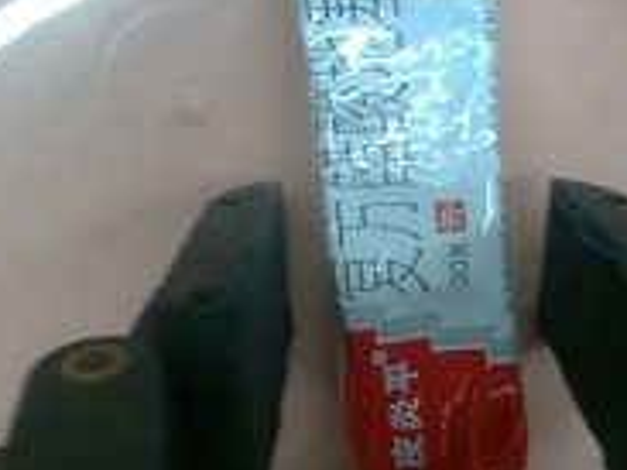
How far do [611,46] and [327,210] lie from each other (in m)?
0.047

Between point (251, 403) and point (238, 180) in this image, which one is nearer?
point (251, 403)

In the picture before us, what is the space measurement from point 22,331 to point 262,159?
42 mm

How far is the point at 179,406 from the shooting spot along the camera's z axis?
0.074m

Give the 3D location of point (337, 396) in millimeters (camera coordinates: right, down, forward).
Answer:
(4, 24, 107)

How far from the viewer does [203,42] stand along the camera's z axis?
103mm

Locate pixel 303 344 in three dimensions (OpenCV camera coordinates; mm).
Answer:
(-1, 16, 107)

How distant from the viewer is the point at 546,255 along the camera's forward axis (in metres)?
0.093

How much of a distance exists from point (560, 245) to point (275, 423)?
4.0cm

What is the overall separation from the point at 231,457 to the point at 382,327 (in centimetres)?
2.4

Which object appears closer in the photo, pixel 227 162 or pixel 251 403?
pixel 251 403

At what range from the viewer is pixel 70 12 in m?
0.104

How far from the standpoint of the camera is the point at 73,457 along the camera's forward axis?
0.201 feet

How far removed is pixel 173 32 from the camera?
0.339ft

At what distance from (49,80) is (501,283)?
0.066m

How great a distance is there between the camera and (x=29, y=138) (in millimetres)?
106

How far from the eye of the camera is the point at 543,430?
106 millimetres

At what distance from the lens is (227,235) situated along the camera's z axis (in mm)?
86

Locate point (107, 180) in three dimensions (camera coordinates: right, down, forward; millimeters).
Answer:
(-28, -7, 106)

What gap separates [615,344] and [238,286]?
4.0 cm

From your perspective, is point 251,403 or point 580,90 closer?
point 251,403
